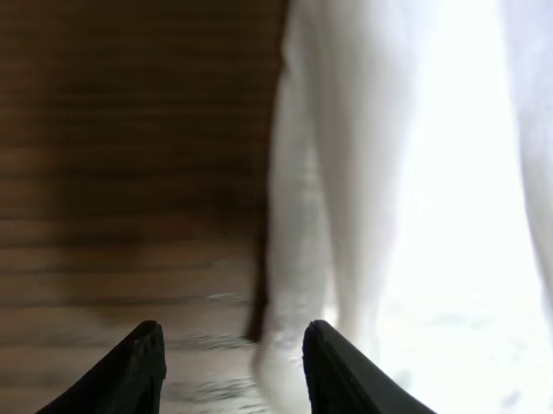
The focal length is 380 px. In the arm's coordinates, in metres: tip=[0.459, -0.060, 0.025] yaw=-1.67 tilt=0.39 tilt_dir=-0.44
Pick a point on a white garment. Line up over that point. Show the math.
White garment: pixel (410, 109)
Spot straight below the gripper: (219, 298)
Gap right in the picture ≈ 0.066 m
Gap up in the picture ≈ 0.065 m
Picture right, in the arm's axes = (cos(yaw), sin(yaw)) = (cos(-1.67), sin(-1.67)) = (-0.099, -0.995)
Picture up, in the arm's axes = (-sin(yaw), cos(yaw)) = (0.995, -0.099)
Move = gap right * picture right + gap up * picture up = 0.066 * (-0.099, -0.995) + 0.065 * (0.995, -0.099) = (0.058, -0.072) m
Target = tip + move = (0.459, -0.060) + (0.058, -0.072) = (0.517, -0.132) m
Distance to move = sqrt(0.058^2 + (-0.072)^2) = 0.092 m
Lined up before moving (within 0.02 m)? 0.092 >= 0.02, so no
